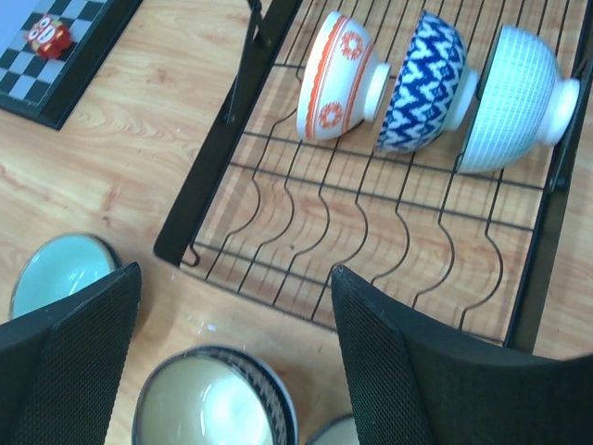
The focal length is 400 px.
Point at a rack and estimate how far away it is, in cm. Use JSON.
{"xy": [294, 206], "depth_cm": 40.1}
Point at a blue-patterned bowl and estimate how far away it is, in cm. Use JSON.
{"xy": [435, 83], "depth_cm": 28.2}
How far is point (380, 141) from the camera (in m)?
0.32
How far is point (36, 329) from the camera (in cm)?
8.5
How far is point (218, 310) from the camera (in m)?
0.39
